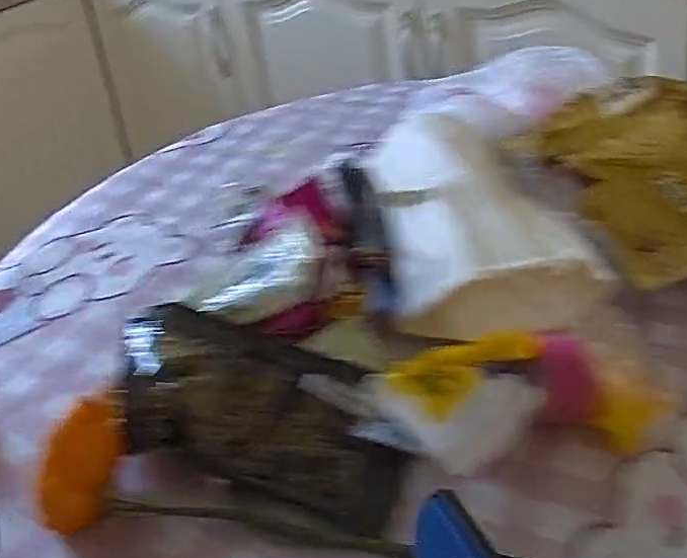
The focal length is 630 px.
Is point (x=552, y=148) at less than 24 inches from the camera? True or false?
Answer: true
Quick one: depth of point (x=32, y=346)?
Answer: 9.3 inches
Tell me the distance from the viewpoint to point (x=606, y=42).
Answer: 30.6 inches
